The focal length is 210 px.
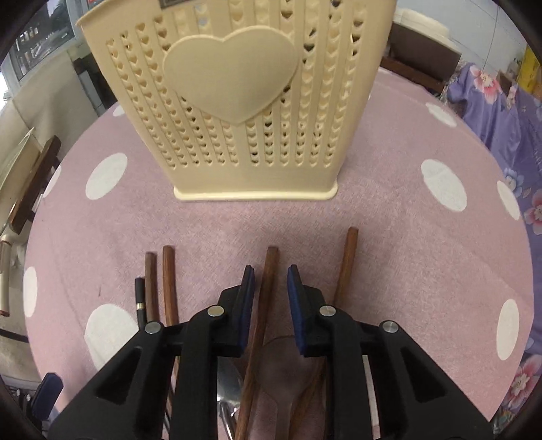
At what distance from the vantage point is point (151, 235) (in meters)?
0.146

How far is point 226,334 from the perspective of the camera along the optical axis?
2.67 inches

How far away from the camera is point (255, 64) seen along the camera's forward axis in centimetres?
6.7

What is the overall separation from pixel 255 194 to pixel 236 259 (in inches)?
1.96

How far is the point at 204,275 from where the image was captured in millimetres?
130

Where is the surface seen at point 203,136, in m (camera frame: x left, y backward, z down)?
(0.038, -0.107, -0.047)

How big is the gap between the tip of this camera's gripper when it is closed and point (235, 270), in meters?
0.024

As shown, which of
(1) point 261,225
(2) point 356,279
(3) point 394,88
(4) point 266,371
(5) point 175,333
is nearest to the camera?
(5) point 175,333

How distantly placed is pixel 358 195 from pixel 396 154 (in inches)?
3.15

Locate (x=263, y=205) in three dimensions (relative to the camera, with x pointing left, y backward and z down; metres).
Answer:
(0.005, -0.155, -0.010)

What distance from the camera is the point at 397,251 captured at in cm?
13.2

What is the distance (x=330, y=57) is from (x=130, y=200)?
191 mm

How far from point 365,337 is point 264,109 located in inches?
4.21

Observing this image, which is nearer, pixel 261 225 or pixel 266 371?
pixel 266 371

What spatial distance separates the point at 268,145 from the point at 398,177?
0.131 metres

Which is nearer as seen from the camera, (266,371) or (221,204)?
(266,371)

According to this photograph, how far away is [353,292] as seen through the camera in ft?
0.395

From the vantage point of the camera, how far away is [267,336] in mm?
110

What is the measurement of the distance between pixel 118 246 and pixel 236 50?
16.6 centimetres

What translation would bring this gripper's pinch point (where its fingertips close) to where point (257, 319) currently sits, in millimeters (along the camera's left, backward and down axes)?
(9, 15, 23)

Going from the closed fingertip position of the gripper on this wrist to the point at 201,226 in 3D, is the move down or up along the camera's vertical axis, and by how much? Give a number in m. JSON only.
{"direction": "up", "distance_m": 0.031}

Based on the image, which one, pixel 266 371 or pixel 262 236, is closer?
pixel 266 371

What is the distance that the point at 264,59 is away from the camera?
0.065 m

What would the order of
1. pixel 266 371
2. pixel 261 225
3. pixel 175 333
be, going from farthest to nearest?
pixel 261 225
pixel 266 371
pixel 175 333

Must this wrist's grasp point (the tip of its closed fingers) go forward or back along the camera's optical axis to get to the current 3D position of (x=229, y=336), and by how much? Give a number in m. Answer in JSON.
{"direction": "back", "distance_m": 0.063}

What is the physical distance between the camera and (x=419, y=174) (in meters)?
0.167

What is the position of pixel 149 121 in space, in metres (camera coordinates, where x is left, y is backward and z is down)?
(0.066, -0.091, -0.054)
